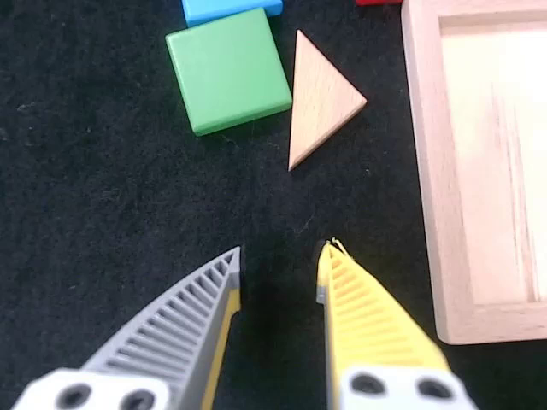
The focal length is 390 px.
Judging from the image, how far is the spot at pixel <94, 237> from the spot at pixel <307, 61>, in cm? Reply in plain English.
9.5 centimeters or so.
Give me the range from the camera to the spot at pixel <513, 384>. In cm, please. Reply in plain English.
About 13.1 centimeters from the camera.
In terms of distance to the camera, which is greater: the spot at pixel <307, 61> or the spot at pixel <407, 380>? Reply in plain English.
The spot at pixel <307, 61>, it's more distant.
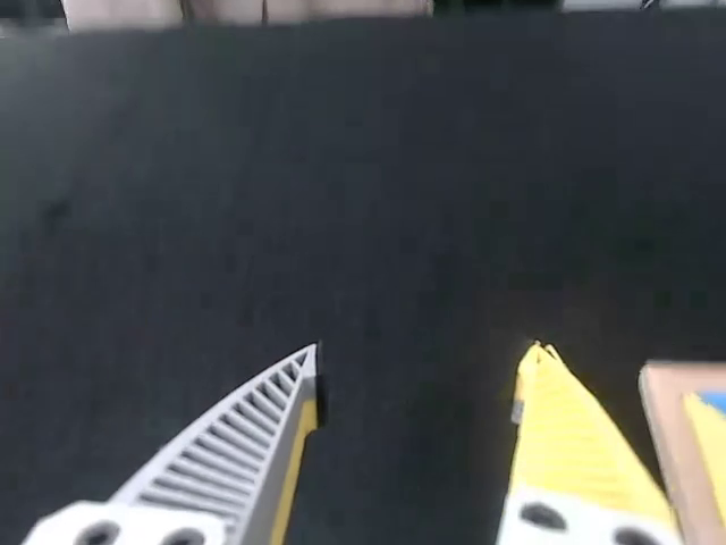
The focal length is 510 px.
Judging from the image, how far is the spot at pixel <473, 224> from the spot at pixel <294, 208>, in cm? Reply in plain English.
8.5 centimeters or so.
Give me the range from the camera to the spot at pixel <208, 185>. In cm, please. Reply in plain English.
About 26.1 centimeters from the camera.
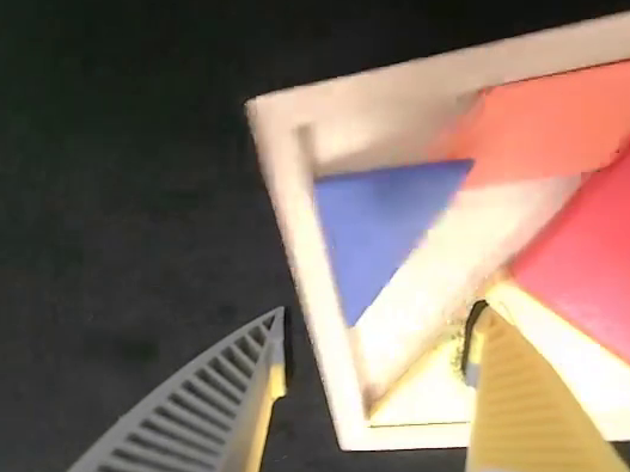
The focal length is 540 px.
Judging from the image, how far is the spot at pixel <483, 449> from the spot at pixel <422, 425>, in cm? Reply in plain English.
9.6 centimeters or so.
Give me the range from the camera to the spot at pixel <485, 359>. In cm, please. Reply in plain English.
About 10.8 centimeters from the camera.
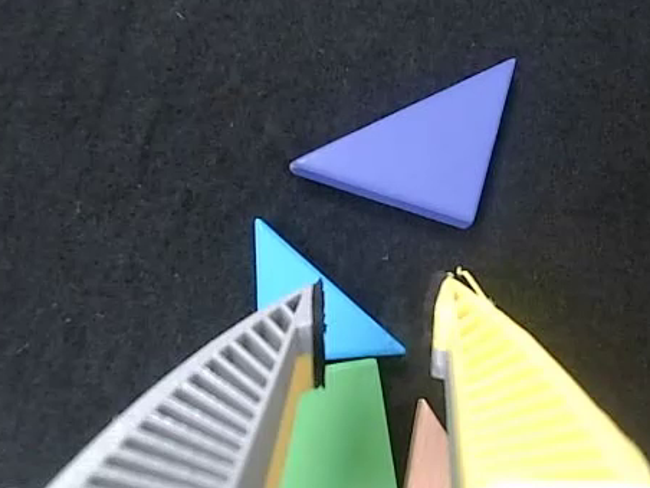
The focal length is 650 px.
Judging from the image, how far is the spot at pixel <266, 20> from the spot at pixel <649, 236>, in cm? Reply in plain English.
11.7 centimeters or so.
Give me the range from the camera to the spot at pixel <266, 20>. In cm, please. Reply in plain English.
About 17.6 centimeters from the camera.
